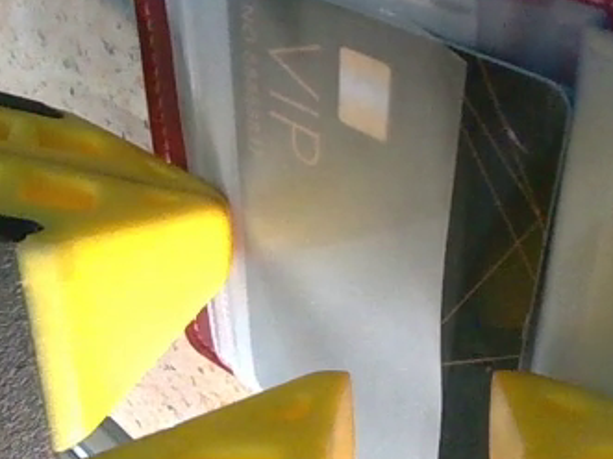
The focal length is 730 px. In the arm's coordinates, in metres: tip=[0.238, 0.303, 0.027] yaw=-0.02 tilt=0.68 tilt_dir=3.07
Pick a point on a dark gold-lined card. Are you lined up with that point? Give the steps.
Dark gold-lined card: at (504, 224)
Where the gripper would land if it went straight down: (470, 360)
Gap right in the image ≈ 0.005 m
Gap up in the image ≈ 0.024 m
Image right, in the arm's axes = (cos(yaw), sin(yaw)) = (cos(-0.02), sin(-0.02)) = (1.000, -0.020)
Image up, in the arm's axes = (-sin(yaw), cos(yaw)) = (0.020, 1.000)
Move = gap right · image right + gap up · image up = 0.005 · (1.000, -0.020) + 0.024 · (0.020, 1.000) = (0.005, 0.024) m
Goal = tip + move = (0.238, 0.303) + (0.005, 0.024) = (0.243, 0.327) m
Distance to move = √(0.005² + 0.024²) = 0.025 m
Lined up (within 0.02 m)? 0.025 ≥ 0.02, so no
